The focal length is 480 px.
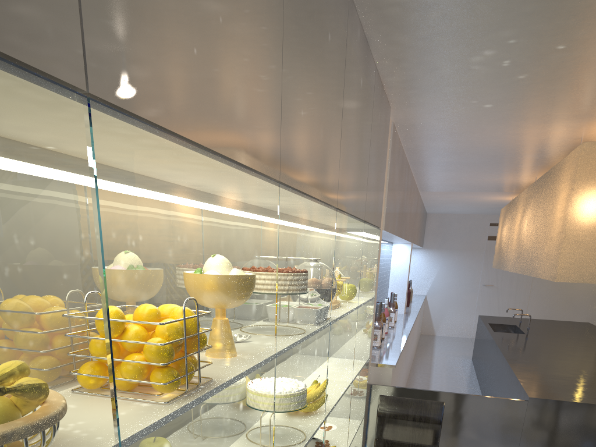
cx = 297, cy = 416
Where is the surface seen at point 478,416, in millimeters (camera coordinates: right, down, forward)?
(644, 1, 1706)

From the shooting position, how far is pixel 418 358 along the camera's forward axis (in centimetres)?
403

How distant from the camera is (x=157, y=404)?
15.0 inches

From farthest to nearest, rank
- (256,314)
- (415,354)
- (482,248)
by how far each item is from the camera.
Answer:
(482,248) → (415,354) → (256,314)

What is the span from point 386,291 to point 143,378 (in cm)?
311

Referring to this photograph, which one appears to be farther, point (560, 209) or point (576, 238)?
point (560, 209)

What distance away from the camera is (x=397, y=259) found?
3292mm

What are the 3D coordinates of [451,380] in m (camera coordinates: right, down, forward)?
(1.07, -0.25, 3.35)

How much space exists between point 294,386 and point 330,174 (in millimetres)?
375

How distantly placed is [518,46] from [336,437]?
36.0 inches

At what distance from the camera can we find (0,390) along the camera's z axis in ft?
0.78

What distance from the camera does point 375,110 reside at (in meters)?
1.18

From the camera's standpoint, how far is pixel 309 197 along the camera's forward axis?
719 mm

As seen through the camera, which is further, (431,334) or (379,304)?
(431,334)

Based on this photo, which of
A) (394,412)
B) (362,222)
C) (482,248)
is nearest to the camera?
(362,222)

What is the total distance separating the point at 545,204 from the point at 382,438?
1276 mm

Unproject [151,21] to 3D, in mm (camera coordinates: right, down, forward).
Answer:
(-96, -259, 315)

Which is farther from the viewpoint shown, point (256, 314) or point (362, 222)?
point (362, 222)

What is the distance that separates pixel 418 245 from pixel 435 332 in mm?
1432

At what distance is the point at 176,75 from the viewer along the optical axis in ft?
1.15

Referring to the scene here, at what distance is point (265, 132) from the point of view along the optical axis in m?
0.52

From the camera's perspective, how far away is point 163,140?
1.13 feet

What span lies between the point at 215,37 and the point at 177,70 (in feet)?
0.25
